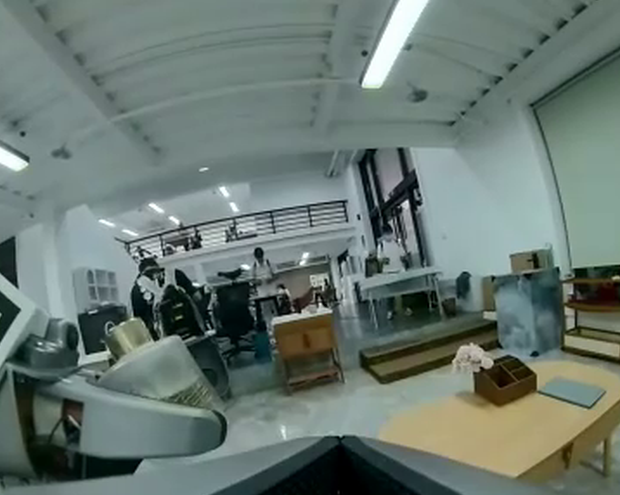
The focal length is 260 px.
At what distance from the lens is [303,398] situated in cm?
206.7

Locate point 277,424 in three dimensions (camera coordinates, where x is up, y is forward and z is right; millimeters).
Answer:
(-1305, 1662, -273)

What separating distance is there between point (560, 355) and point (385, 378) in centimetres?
158.4

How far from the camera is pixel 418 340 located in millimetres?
2524

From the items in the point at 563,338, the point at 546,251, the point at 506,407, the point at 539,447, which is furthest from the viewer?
the point at 546,251

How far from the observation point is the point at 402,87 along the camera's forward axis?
238.3 centimetres

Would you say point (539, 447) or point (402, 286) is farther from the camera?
point (402, 286)

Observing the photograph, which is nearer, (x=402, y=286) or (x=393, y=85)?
(x=393, y=85)

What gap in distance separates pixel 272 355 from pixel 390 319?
1920mm

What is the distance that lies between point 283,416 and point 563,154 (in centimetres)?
343.9

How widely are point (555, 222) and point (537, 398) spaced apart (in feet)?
6.90

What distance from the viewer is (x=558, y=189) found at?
191.2 centimetres

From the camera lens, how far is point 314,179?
5.96 metres

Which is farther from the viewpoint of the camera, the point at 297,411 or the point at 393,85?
the point at 393,85

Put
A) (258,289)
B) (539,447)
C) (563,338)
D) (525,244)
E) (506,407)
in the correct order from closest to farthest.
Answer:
1. (539,447)
2. (506,407)
3. (563,338)
4. (525,244)
5. (258,289)

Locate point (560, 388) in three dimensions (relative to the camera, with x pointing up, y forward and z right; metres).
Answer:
(-0.449, 0.583, 0.881)

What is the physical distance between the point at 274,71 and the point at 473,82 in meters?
1.92

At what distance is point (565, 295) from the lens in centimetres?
171.4

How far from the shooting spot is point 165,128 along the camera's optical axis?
7.906 feet

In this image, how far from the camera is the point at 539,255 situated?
6.553 feet

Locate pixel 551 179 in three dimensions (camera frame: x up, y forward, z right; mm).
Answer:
(788, 1939, 2240)

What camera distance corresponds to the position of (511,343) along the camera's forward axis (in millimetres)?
1931

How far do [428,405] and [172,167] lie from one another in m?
3.13
